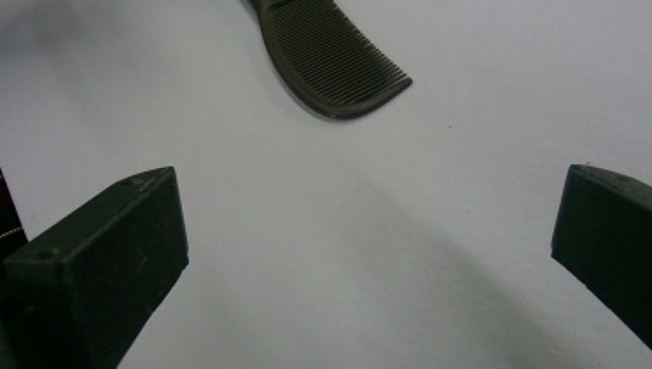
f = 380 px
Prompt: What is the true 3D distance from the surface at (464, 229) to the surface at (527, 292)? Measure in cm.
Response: 3.1

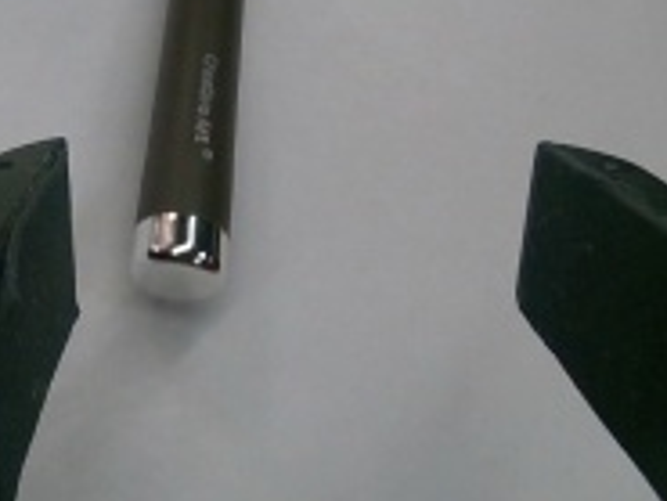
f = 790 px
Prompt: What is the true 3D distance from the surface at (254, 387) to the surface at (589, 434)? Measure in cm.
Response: 8.4

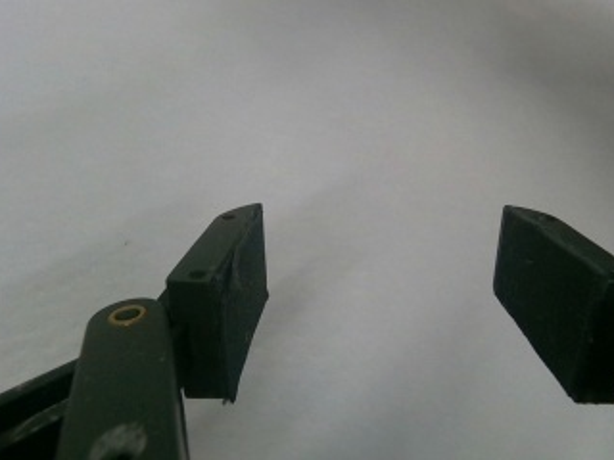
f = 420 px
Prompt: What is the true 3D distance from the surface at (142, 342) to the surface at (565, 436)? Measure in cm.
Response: 16.2

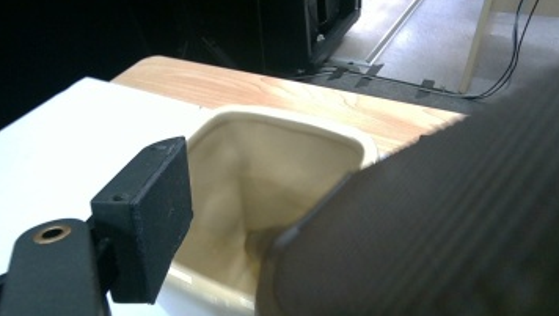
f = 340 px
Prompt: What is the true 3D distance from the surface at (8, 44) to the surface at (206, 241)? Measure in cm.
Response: 97.6

